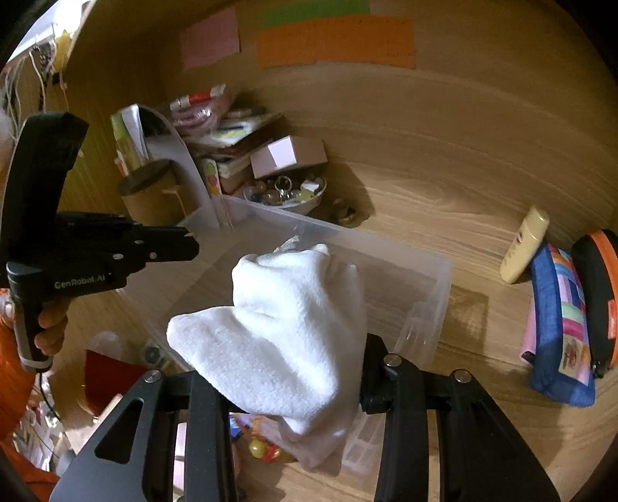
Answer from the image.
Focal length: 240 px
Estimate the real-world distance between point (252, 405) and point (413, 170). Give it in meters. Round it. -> Roughly 0.29 meters in a straight line.
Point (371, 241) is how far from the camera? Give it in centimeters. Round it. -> I'd estimate 19 centimeters.
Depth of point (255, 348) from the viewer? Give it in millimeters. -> That's 71 millimeters.
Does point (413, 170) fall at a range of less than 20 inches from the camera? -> yes
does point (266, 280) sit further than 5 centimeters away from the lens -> yes
